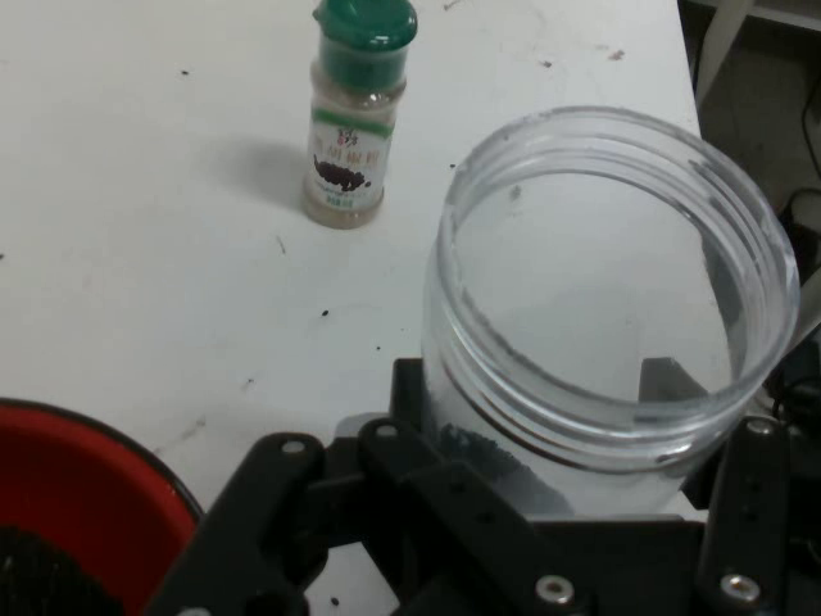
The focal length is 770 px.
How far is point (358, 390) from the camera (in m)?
0.311
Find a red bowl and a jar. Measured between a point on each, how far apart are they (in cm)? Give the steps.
Red bowl: at (81, 487), depth ≈ 22.7 cm
Jar: at (357, 71), depth ≈ 28.7 cm
Offset across the image ≈ 15.9 cm
Depth offset = 28.7 - 22.7 = 6.0 cm
Straight-line distance = √(offset across the image² + depth offset²) = √(15.9² + 6.0²) = 17.0 cm
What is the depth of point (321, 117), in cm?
31.1
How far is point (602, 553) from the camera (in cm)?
11.2
